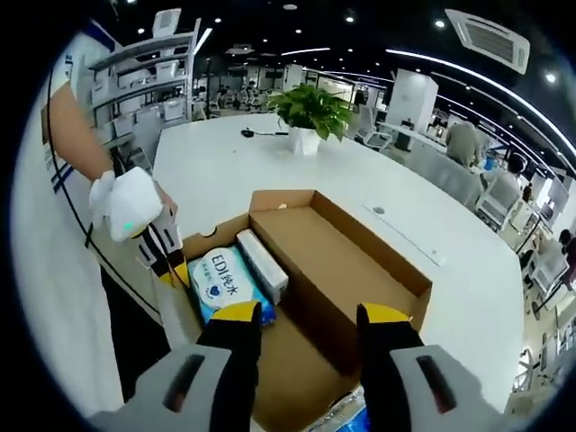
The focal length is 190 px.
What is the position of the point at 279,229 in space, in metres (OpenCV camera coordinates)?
(-0.037, 0.013, 0.304)

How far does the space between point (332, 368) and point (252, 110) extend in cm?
613.8

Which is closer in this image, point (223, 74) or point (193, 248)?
point (193, 248)

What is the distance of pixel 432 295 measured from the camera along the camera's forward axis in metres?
0.326

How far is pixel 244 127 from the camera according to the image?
3.805 feet

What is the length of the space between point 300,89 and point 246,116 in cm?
111.1

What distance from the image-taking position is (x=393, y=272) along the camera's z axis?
11.78 inches

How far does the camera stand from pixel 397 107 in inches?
161.83

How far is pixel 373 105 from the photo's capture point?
484.4 cm

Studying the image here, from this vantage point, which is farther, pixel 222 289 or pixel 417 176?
pixel 417 176

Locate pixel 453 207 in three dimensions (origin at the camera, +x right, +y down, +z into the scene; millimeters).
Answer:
(708, -64, 690)

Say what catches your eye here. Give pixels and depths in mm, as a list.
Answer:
- open brown cardboard shoe box [360,248]: 343 mm
- pack [222,279]: 244 mm

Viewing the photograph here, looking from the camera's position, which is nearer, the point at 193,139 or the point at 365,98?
the point at 193,139

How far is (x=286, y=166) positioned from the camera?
70.2 centimetres

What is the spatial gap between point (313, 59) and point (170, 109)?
19.312 ft

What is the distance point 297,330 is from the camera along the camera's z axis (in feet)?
0.840

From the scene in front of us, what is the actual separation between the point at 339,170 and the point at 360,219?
309 millimetres

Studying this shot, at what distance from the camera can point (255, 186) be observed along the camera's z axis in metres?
0.559
